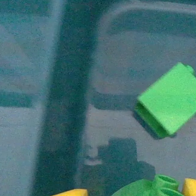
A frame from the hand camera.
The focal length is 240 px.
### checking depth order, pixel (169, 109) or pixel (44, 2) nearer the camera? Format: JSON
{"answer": "pixel (169, 109)"}

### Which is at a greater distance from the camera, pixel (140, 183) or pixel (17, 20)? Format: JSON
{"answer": "pixel (17, 20)"}

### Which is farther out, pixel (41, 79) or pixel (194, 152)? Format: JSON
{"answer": "pixel (194, 152)"}

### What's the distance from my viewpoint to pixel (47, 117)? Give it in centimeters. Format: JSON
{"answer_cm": 12.3}

